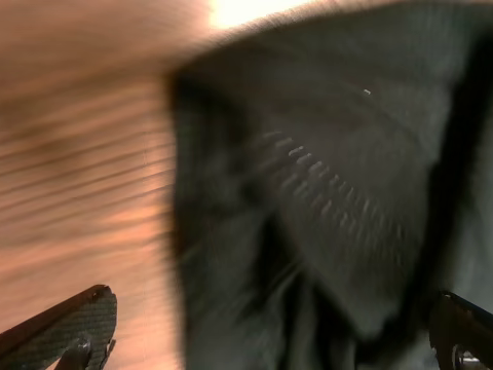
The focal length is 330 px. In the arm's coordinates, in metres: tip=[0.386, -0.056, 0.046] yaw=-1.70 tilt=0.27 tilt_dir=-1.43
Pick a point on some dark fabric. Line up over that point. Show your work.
Dark fabric: pixel (389, 128)
Spot straight below the gripper: (241, 217)
Gap right in the picture: about 0.067 m
Gap up in the picture: about 0.036 m
Picture right, in the arm's axes = (cos(yaw), sin(yaw)) = (cos(-1.70), sin(-1.70)) = (-0.129, -0.992)
Picture up, in the arm's axes = (-sin(yaw), cos(yaw)) = (0.992, -0.129)
Move = gap right * picture right + gap up * picture up = 0.067 * (-0.129, -0.992) + 0.036 * (0.992, -0.129) = (0.027, -0.071) m
Target = tip + move = (0.386, -0.056) + (0.027, -0.071) = (0.413, -0.127) m
Length of the move = sqrt(0.027^2 + (-0.071)^2) = 0.076 m
Already lined up (within 0.02 m)? 0.076 >= 0.02, so no
